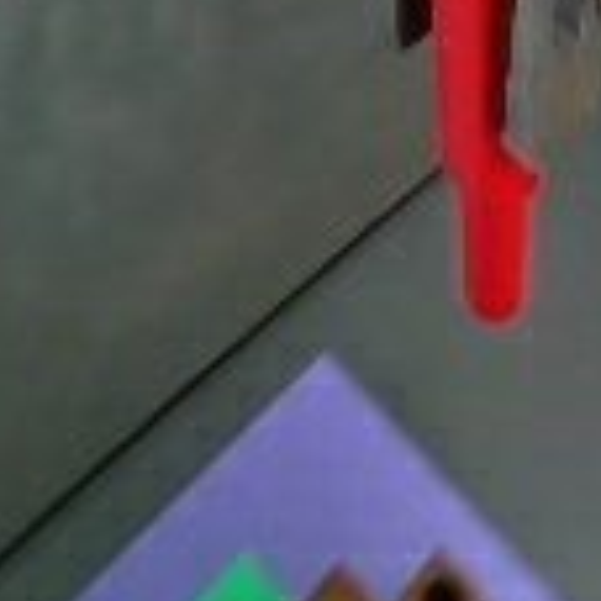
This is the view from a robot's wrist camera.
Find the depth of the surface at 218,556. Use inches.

About 15.0 in.

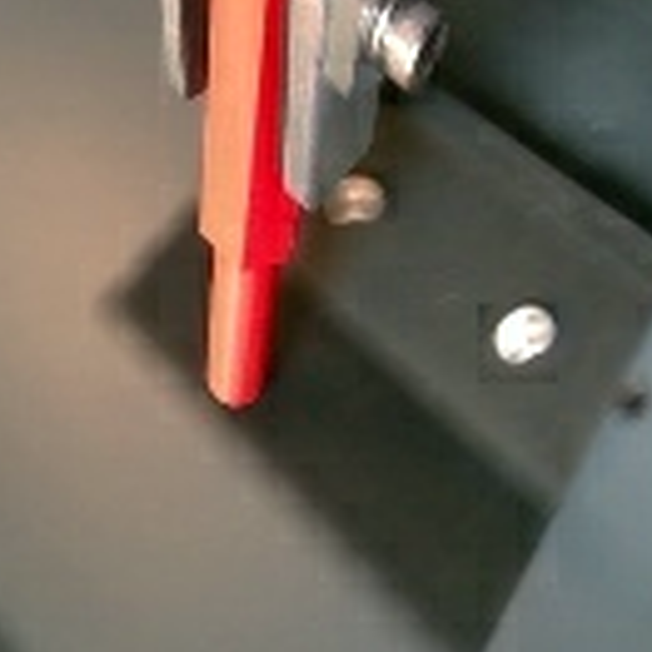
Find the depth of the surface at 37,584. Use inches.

About 11.7 in.

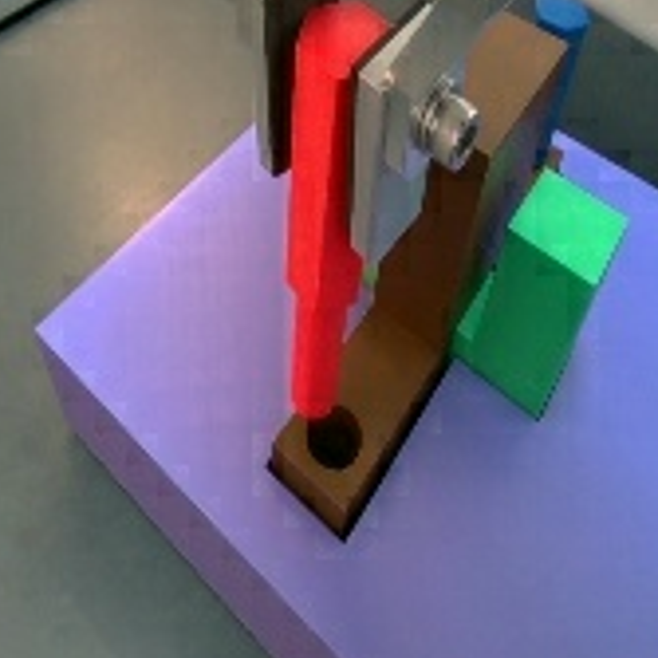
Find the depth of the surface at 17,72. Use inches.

About 15.6 in.

